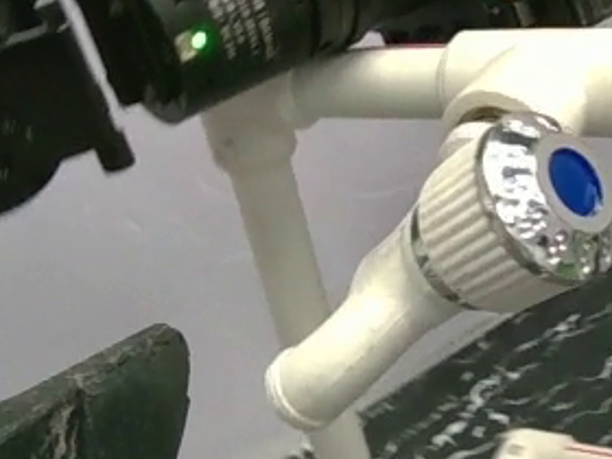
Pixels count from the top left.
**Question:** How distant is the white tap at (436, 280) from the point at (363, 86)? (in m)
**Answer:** 0.136 metres

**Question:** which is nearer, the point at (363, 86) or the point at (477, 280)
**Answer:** The point at (477, 280)

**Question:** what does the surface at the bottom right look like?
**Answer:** dark green with white, marble-like streaks

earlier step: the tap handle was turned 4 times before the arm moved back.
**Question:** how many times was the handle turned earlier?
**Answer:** 4 times

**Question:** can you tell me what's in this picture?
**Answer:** a white plastic tap with a ridged handle and a blue dot on its end is joined to white pipes, with black equipment at the top left and a dark green piece at the bottom left.

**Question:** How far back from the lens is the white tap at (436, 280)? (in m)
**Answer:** 0.202 metres

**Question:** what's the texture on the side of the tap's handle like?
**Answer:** it has raised ridges running along it.

